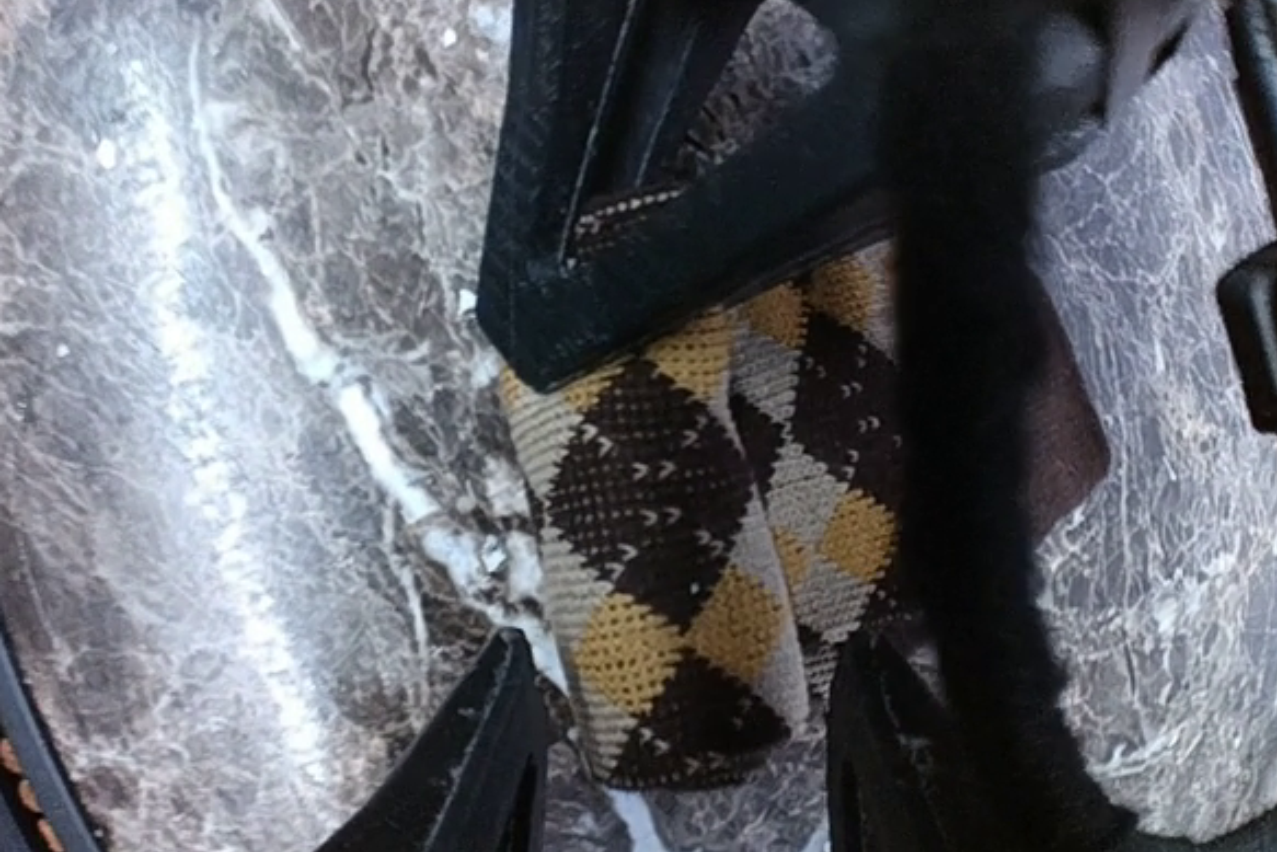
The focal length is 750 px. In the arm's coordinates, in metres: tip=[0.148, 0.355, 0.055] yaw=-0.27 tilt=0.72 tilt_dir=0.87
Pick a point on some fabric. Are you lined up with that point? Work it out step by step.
Fabric: at (712, 478)
Where the gripper would land if it went straight down: (665, 650)
Offset right in the image ≈ 0.008 m
Offset up in the image ≈ 0.021 m
Image right, in the arm's axes = (cos(yaw), sin(yaw)) = (cos(-0.27), sin(-0.27)) = (0.964, -0.267)
Image up, in the arm's axes = (-sin(yaw), cos(yaw)) = (0.267, 0.964)
Move = offset right · image right + offset up · image up = 0.008 · (0.964, -0.267) + 0.021 · (0.267, 0.964) = (0.013, 0.018) m
Target = tip + move = (0.148, 0.355) + (0.013, 0.018) = (0.161, 0.373) m
Distance to move = √(0.013² + 0.018²) = 0.022 m
Lined up (within 0.02 m)? 0.022 ≥ 0.02, so no
